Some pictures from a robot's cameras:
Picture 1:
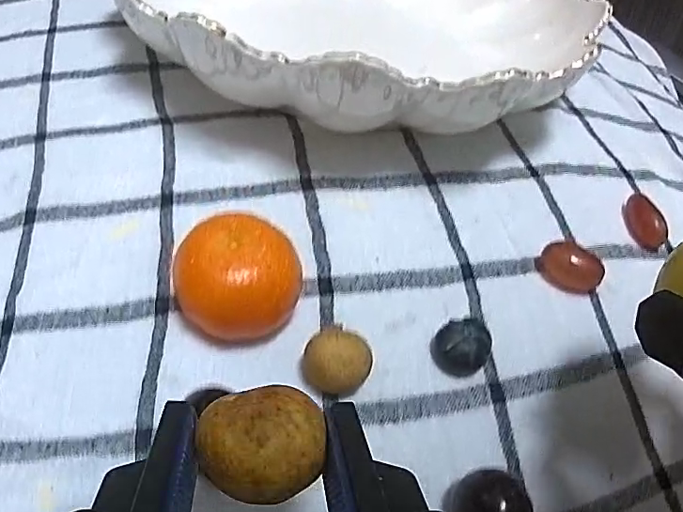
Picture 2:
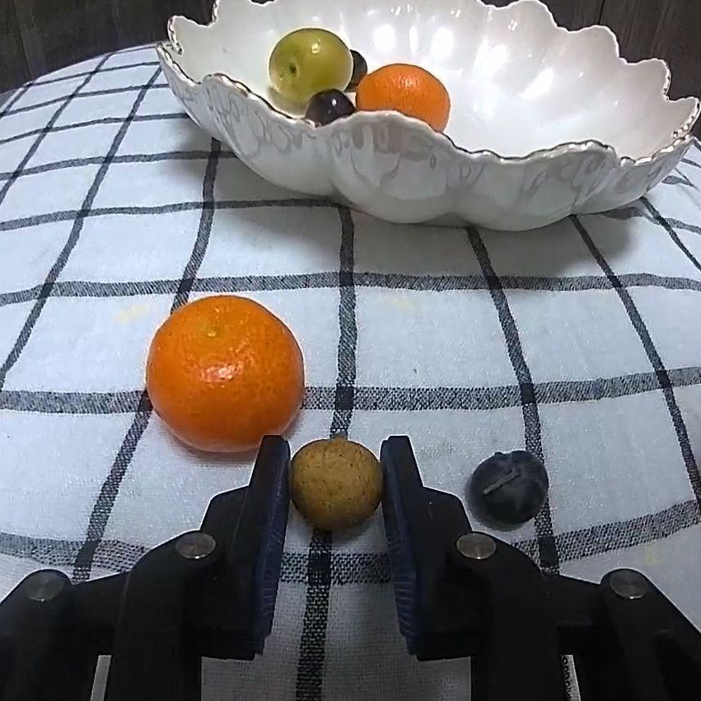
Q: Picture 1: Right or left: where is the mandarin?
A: left
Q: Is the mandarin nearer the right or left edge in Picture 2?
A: left
